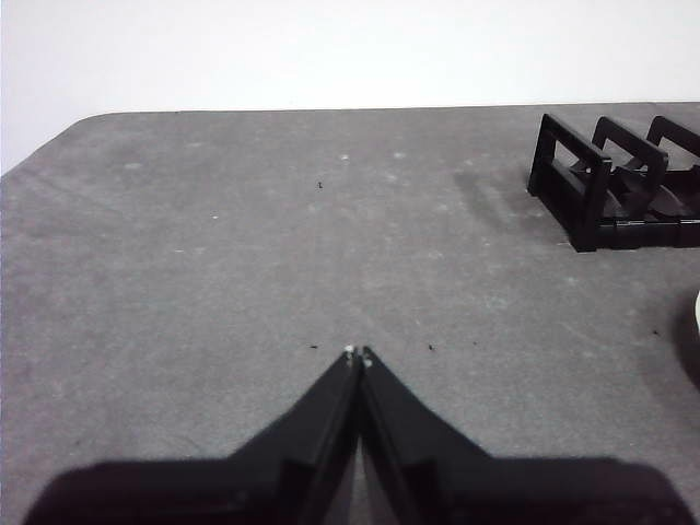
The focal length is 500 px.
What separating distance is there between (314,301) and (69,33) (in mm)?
581

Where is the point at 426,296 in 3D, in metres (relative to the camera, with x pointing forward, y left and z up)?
(0.350, -0.048, -0.024)

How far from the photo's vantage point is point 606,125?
1.460 ft

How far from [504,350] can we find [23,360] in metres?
0.290

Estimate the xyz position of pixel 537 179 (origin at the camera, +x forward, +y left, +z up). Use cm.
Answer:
(47.7, -17.2, 8.0)

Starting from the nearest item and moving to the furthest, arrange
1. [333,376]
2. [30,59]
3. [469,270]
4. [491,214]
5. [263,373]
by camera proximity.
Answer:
[333,376] < [263,373] < [469,270] < [491,214] < [30,59]

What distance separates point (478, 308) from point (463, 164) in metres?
0.259

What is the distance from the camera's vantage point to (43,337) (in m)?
0.315

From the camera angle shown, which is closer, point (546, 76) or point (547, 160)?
point (547, 160)

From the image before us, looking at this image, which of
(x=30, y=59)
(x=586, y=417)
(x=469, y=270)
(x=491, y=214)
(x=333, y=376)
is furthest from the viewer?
(x=30, y=59)

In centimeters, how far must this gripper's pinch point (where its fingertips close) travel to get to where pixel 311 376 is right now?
16.0

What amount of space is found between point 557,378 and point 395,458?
23.4 cm

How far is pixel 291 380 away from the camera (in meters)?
0.284

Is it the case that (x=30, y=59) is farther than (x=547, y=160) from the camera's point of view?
Yes

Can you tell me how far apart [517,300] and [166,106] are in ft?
1.952

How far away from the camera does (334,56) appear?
2.294ft

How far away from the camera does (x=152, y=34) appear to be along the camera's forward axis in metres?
0.671

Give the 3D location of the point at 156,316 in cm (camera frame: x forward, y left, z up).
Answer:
(33.2, 13.4, -3.6)

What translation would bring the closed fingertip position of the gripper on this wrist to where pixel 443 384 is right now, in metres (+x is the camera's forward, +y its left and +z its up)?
(0.148, -0.048, -0.042)

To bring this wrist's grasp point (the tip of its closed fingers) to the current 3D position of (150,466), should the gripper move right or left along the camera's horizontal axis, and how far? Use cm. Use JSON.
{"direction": "left", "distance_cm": 2.4}

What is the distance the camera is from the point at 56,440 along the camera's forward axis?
0.825ft

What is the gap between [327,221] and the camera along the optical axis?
442mm

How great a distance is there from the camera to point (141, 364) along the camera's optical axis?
29.5 centimetres

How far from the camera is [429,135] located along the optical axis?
2.082 feet

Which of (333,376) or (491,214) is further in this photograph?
(491,214)

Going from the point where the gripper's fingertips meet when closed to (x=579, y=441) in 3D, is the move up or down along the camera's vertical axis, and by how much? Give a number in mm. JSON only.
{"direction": "down", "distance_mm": 62}

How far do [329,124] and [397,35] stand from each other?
0.157 m
